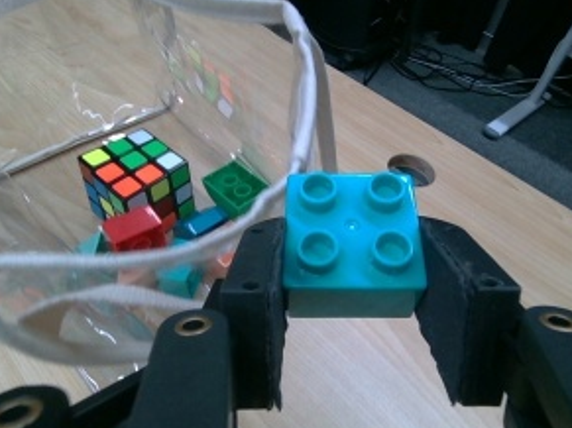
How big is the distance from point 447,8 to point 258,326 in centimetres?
225.6

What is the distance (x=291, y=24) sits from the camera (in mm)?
171

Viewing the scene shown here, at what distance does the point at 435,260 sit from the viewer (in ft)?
0.266

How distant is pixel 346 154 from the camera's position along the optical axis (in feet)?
1.421

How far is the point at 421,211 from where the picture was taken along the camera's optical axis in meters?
0.388

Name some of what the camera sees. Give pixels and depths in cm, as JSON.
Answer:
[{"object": "puzzle cube", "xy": [134, 173], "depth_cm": 30.5}, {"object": "teal four-stud brick", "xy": [352, 244], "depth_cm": 9.0}, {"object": "red brick", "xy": [134, 228], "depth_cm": 26.5}, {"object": "green brick", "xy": [236, 187], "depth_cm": 32.3}]

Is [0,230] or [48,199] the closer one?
[0,230]

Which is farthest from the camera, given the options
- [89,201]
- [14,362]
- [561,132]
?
[561,132]

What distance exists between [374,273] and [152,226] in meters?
0.206

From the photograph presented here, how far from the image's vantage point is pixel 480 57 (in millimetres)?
1971

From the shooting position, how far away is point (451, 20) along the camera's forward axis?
1.980 m

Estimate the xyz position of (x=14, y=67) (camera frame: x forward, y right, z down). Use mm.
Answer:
(467, -283, -153)

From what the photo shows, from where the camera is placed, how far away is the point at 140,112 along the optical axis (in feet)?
1.430

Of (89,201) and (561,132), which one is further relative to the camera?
(561,132)

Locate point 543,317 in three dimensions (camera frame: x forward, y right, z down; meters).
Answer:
(0.063, 0.040, 0.016)

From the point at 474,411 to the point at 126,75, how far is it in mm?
460

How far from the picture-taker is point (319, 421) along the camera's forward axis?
25.8cm

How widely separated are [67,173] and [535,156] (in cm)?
160.8
